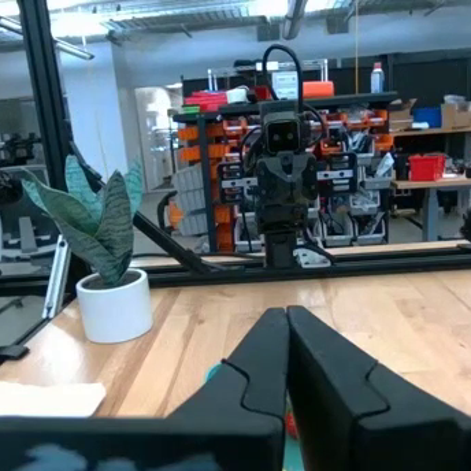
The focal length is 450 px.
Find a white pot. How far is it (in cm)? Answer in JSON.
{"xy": [115, 308], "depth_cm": 56.7}
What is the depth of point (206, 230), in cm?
282.5
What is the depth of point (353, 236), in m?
2.328
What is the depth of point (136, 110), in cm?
503.7
